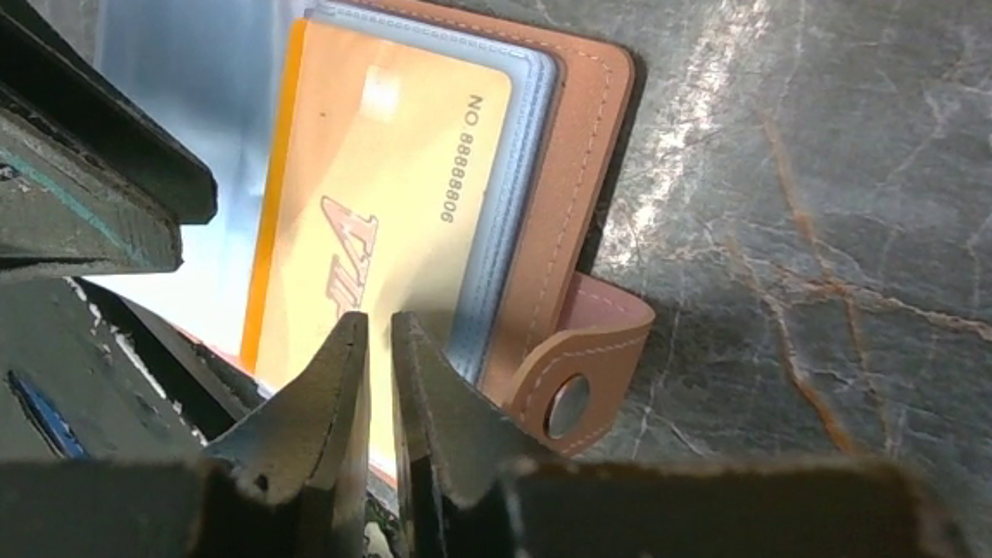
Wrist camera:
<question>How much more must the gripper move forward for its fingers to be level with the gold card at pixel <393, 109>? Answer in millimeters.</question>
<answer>34 millimeters</answer>
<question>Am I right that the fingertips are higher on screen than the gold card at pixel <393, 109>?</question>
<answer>no</answer>
